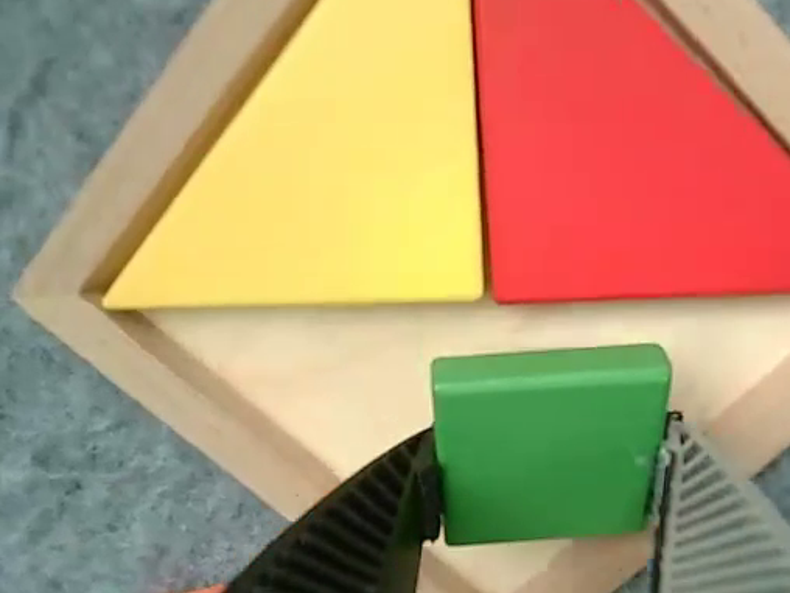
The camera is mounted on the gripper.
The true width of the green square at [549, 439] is 0.037 metres.
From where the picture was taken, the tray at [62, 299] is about 0.126 metres away.
